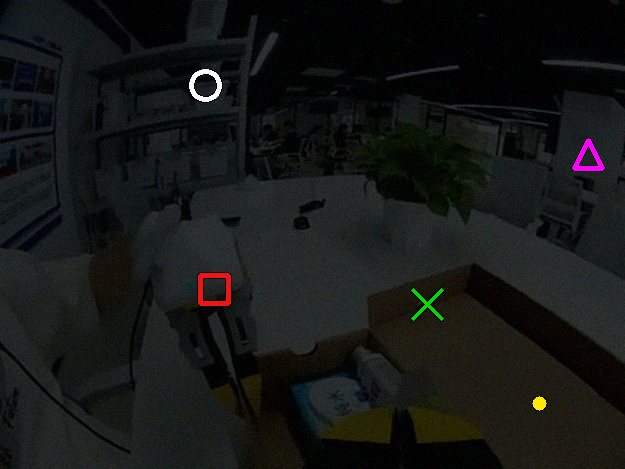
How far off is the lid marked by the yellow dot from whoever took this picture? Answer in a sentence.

In this image, the depth of the lid marked by the yellow dot is roughly 17.4 centimetres.

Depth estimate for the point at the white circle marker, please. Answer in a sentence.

The camera sees the point at the white circle marker at a depth of 215.7 centimetres.

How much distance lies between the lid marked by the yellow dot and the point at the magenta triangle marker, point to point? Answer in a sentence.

The 3D distance between the lid marked by the yellow dot and the point at the magenta triangle marker comes to 545.8 centimetres.

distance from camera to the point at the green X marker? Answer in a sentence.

The point at the green X marker sits 33.7 centimetres from the camera.

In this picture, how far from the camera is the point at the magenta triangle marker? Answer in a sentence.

From the viewpoint of this photo, the point at the magenta triangle marker is 328.6 centimetres away.

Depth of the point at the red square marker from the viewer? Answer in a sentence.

The camera's distance to the point at the red square marker comes out to 20.4 centimetres.

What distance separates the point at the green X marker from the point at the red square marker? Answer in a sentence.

The real-world distance between the point at the green X marker and the point at the red square marker is approximately 25.2 centimetres.

